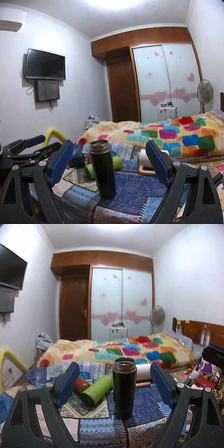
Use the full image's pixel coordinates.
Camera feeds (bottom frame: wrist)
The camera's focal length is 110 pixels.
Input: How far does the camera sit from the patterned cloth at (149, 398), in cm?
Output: 35.8 cm.
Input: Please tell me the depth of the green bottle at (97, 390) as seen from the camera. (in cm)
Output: 35.3 cm.
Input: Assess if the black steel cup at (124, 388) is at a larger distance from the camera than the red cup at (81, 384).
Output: No.
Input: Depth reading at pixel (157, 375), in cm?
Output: 10.2 cm.
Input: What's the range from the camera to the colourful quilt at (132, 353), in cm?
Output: 96.3 cm.
